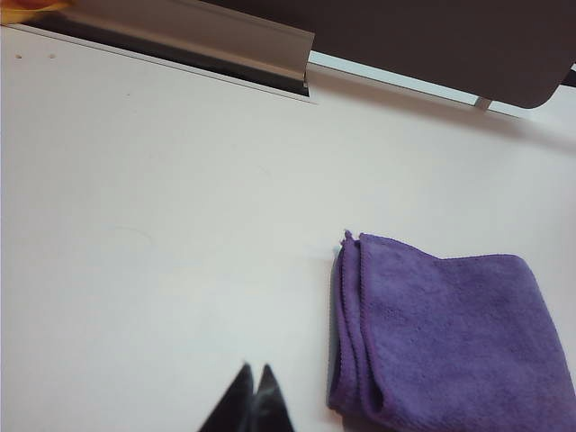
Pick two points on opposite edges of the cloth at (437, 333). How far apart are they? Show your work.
Real size ~ 14.2 cm
Edges: (330, 330), (559, 338)
Apparent size = sqrt((559 - 330)**2 + (338 - 330)**2) = 229 px
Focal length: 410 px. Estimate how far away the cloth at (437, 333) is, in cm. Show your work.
Distance = focal length * real size / apparent size = 410 * 14.2 / 229 = 25.4 cm
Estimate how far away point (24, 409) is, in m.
0.176
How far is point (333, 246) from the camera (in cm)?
31.6
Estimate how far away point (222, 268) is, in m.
0.268
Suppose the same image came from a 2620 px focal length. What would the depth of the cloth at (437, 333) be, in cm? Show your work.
Distance = focal length * real size / apparent size = 2620 * 14.2 / 229 = 162.5 cm
